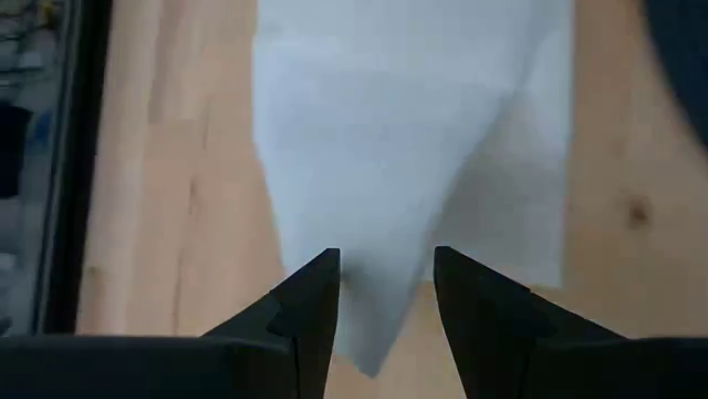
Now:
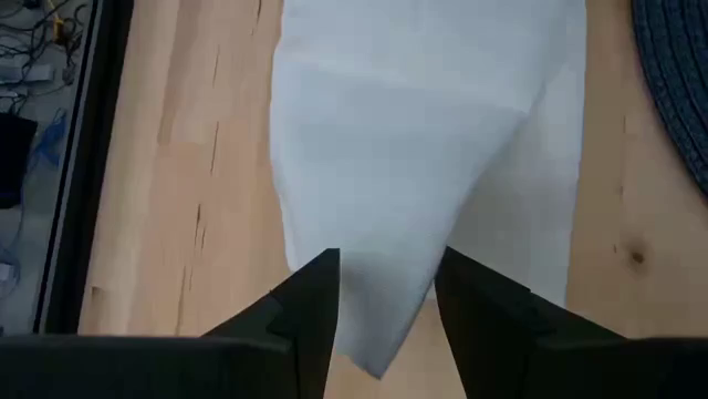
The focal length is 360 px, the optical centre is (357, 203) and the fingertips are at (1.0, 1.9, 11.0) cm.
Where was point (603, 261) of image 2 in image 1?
[603, 221]
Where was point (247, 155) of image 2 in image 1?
[238, 130]
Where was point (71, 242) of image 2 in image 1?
[65, 225]
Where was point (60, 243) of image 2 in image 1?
[55, 228]
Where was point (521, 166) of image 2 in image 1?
[510, 143]
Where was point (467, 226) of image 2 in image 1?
[457, 206]
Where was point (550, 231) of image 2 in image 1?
[541, 206]
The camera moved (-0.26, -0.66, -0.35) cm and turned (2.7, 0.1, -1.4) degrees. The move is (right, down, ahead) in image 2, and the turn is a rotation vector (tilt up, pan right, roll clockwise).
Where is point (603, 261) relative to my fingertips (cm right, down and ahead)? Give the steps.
Match in image 1: (603, 221)
Lens distortion: small
Corrected for the turn = (603, 221) rotated by (-2.7, -0.1, 1.4) degrees = (602, 244)
Shift in y = 244 - 261 = -17 px
Pixels from centre = 244 - 203 = 41 px
Depth = (focal length × move down - pixels from centre × move ahead) / shift = (360 × (-0.66) - 41 × (-0.35)) / (-17) = (-237.6 - (-14.35)) / (-17) = -223.25 / (-17) = 13.1 cm
Right of the camera ≈ 9.1 cm
Down from the camera ≈ 2.1 cm
From the fingertips = (right, down, depth) - fingertips = (9.1, 2.1, 13.1) - (1.0, 1.9, 11.0) = (8.1, 0.2, 2.1) cm
Between the fingers? no
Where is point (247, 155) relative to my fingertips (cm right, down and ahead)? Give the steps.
Match in image 1: (238, 130)
Lens distortion: small, but the shift is too small to rely on once the turn is undone
Depth ≈ 20.9 cm
Right of the camera = (x - centre x) × depth / focal length = (247 - 357) × 20.9 / 360 = -6.4 cm
Down from the camera = (y - centre y) × depth / focal length = (155 - 203) × 20.9 / 360 = -2.8 cm
From the fingertips = (right, down, depth) - fingertips = (-6.4, -2.8, 20.9) - (1.0, 1.9, 11.0) = (-7.4, -4.7, 9.9) cm
Between the fingers? no
